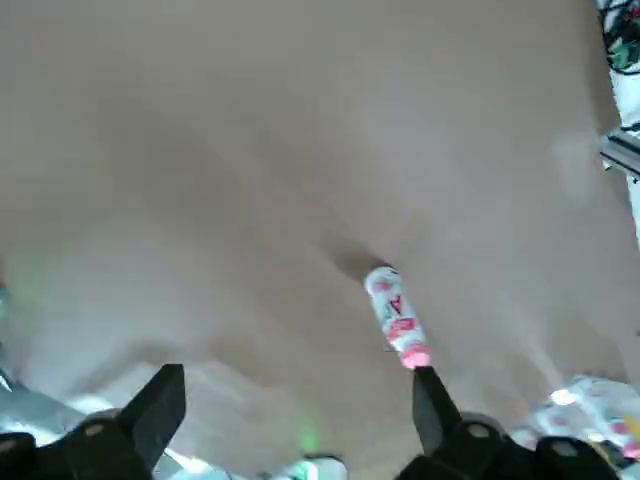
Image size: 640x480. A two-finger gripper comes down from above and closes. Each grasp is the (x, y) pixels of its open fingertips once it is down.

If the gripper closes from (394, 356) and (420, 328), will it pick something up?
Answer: Yes

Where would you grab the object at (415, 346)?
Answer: [[392, 356], [425, 330]]

